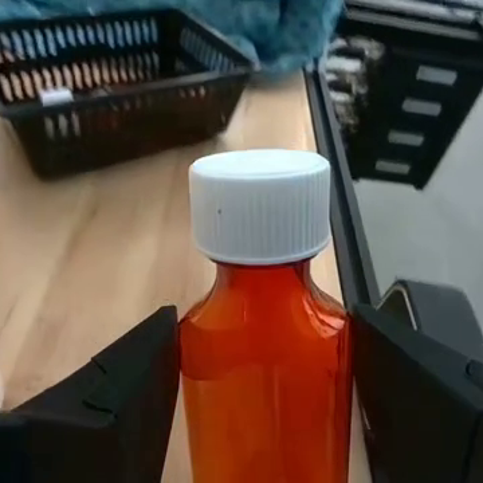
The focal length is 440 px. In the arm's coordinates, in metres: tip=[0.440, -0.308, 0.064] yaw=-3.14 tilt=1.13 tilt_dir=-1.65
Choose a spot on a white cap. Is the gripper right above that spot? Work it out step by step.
White cap: at (259, 201)
Where the gripper would land: (269, 321)
Error right in the image ≈ -0.010 m
Error up in the image ≈ 0.005 m
Image right, in the arm's axes = (cos(yaw), sin(yaw)) = (cos(-3.14), sin(-3.14)) = (-1.000, -0.002)
Image up, in the arm's axes = (-sin(yaw), cos(yaw)) = (0.002, -1.000)
Move = error right × image right + error up × image up = -0.010 × (-1.000, -0.002) + 0.005 × (0.002, -1.000) = (0.010, -0.005) m
New position = tip + move = (0.440, -0.308) + (0.010, -0.005) = (0.450, -0.313) m
Length of the move = √(0.010² + (-0.005)²) = 0.011 m
Lined up (within 0.02 m)? 0.011 < 0.02, so yes
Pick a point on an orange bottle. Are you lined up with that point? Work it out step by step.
Orange bottle: at (266, 376)
Where the gripper would land: (269, 321)
Error right in the image ≈ -0.003 m
Error up in the image ≈ -0.017 m
Image right, in the arm's axes = (cos(yaw), sin(yaw)) = (cos(-3.14), sin(-3.14)) = (-1.000, -0.002)
Image up, in the arm's axes = (-sin(yaw), cos(yaw)) = (0.002, -1.000)
Move = error right × image right + error up × image up = -0.003 × (-1.000, -0.002) + (-0.017) × (0.002, -1.000) = (0.003, 0.017) m
New position = tip + move = (0.440, -0.308) + (0.003, 0.017) = (0.443, -0.291) m
Length of the move = √(0.003² + 0.017²) = 0.017 m
Lined up (within 0.02 m)? 0.017 < 0.02, so yes
